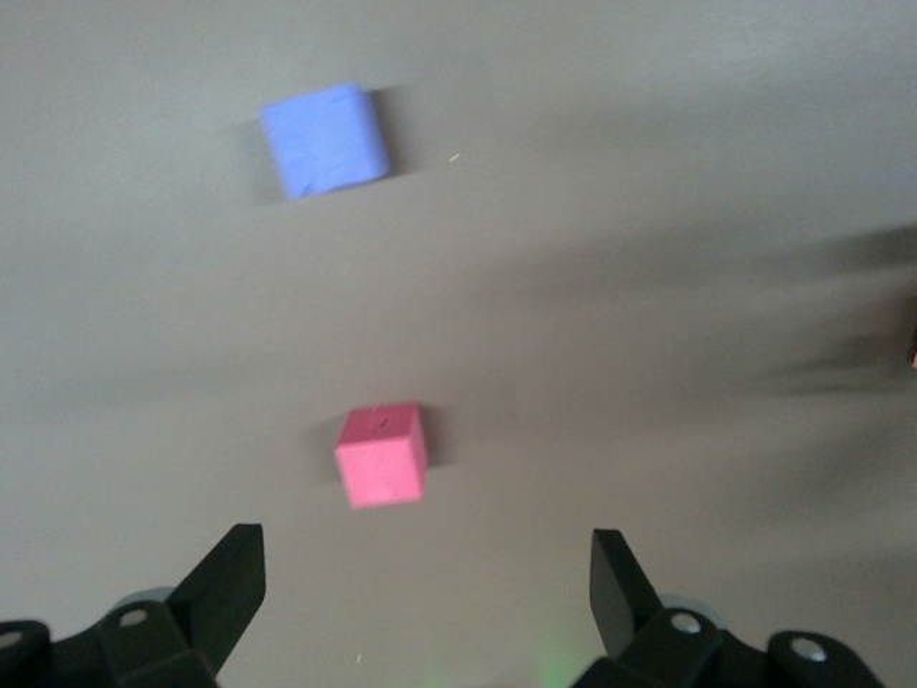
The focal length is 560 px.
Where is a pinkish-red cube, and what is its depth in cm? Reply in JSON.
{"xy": [383, 456], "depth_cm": 44.2}
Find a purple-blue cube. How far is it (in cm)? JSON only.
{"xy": [325, 139], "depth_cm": 35.1}
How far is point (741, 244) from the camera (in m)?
0.437
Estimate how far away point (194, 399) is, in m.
0.488
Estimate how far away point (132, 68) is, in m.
0.389
